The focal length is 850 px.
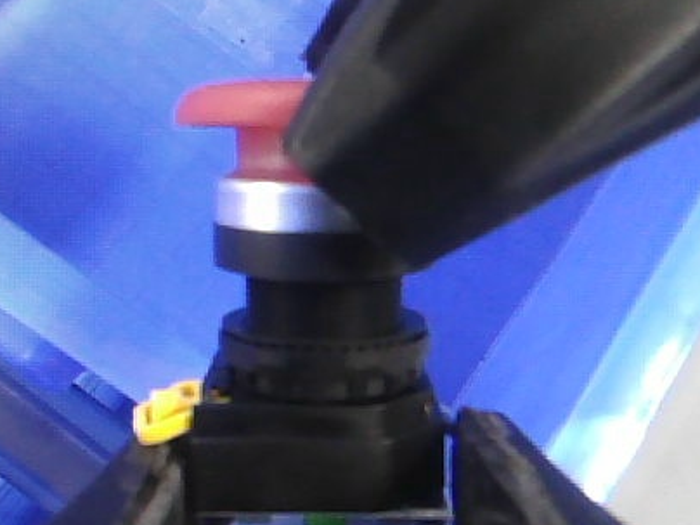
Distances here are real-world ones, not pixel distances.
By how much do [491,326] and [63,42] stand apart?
21.8cm

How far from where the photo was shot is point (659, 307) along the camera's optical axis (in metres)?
0.19

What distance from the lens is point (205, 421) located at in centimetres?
10.6

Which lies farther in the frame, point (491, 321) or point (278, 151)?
point (491, 321)

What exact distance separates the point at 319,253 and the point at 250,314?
16mm

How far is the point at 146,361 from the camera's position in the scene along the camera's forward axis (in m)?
0.17

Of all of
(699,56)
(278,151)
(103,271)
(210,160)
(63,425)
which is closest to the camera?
(699,56)

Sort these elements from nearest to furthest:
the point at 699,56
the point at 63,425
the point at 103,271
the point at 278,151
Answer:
the point at 699,56 < the point at 278,151 < the point at 63,425 < the point at 103,271

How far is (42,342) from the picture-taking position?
18.1 cm

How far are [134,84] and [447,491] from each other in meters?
0.29

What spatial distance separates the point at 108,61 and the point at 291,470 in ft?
0.99

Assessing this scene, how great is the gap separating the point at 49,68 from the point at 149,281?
0.343 feet

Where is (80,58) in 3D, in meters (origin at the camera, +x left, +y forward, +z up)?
(0.116, 0.365, 0.088)

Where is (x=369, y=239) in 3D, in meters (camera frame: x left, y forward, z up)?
(-0.002, 0.102, 0.003)

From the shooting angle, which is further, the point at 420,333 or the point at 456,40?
the point at 420,333

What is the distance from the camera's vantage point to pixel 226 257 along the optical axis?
10.6 cm

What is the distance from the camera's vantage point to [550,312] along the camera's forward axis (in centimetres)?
28.3

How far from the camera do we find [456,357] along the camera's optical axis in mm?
341

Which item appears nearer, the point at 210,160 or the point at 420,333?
the point at 420,333

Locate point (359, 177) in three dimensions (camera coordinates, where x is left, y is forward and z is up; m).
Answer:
(-0.001, 0.087, 0.009)

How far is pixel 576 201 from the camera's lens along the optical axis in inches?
14.72

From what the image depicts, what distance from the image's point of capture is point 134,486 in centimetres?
9.3

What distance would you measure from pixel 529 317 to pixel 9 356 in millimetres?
195
